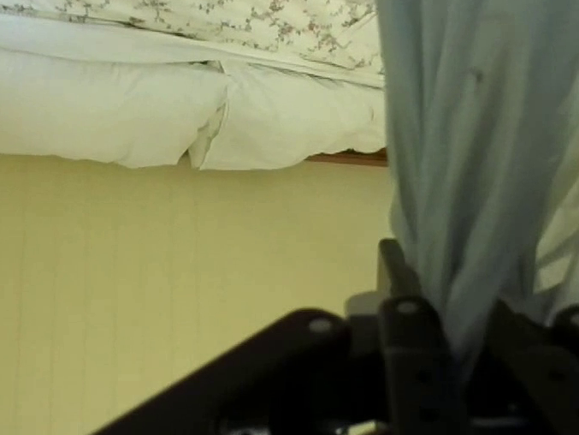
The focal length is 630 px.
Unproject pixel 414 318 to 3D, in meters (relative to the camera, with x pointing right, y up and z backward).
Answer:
(0.024, -0.020, -0.123)

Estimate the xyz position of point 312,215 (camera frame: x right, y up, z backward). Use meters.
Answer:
(0.077, 0.008, -2.092)

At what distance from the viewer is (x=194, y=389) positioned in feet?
0.335

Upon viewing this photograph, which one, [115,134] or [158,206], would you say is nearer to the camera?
[115,134]

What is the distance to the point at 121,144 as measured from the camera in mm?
1582

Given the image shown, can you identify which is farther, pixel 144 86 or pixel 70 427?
pixel 70 427

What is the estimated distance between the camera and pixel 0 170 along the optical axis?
66.75 inches

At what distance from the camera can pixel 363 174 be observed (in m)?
2.212

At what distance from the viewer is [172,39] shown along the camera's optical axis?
140.9 centimetres

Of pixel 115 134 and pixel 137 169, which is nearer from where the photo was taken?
pixel 115 134

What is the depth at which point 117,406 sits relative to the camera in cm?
170.0

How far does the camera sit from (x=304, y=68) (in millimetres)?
1566

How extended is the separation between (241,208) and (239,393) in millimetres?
1888

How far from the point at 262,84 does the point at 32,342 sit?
2.917ft

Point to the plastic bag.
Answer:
(511, 77)

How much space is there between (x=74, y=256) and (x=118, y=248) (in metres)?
0.120

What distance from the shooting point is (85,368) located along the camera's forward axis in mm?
1687

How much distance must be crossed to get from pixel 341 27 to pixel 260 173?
0.720 metres
